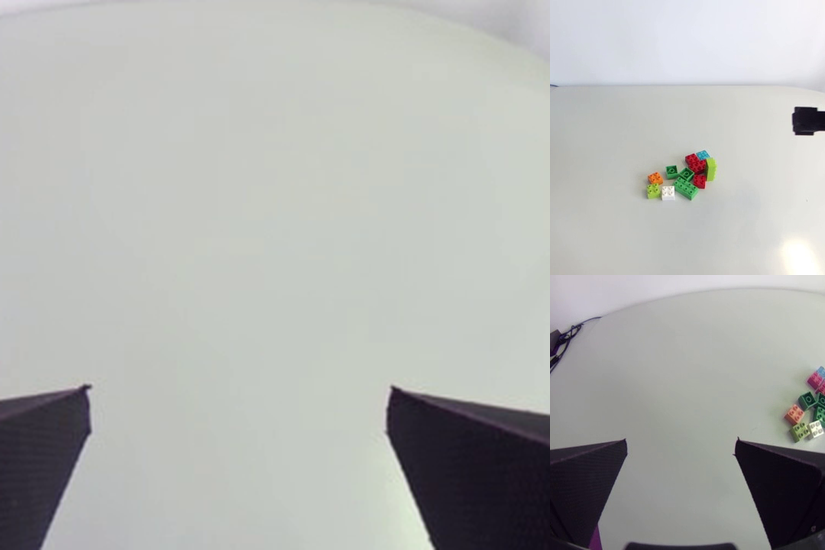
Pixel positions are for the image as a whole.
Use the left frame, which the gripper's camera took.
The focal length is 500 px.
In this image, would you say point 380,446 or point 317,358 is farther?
point 317,358

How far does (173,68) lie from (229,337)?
303 mm

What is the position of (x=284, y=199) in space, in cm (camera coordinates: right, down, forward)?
(0.8, -6.0, 39.7)

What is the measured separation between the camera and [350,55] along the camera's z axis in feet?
1.665

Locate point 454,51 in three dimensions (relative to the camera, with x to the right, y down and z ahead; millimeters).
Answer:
(222, -271, 535)

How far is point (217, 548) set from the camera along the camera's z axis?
0.865ft

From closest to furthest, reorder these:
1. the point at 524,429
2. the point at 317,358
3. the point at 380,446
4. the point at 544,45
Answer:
the point at 524,429
the point at 380,446
the point at 317,358
the point at 544,45

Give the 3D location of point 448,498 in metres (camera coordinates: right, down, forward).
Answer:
(0.036, 0.045, 0.090)

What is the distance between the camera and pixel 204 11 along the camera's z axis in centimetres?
54.1

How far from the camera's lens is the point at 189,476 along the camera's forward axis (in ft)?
0.934

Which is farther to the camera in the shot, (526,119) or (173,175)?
(526,119)

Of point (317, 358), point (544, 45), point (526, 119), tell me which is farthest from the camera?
point (544, 45)

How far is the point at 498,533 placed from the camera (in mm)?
71

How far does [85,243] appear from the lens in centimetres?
36.4

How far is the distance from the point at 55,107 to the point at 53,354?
263 mm

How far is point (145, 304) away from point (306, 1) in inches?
17.83

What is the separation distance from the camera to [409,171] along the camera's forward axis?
422mm

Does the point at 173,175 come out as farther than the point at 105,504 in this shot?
Yes

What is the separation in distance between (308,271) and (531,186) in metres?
0.246

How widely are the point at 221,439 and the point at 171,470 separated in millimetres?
37

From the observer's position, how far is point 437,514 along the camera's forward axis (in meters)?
0.094

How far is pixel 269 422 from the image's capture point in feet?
1.005

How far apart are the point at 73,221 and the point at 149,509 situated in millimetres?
229
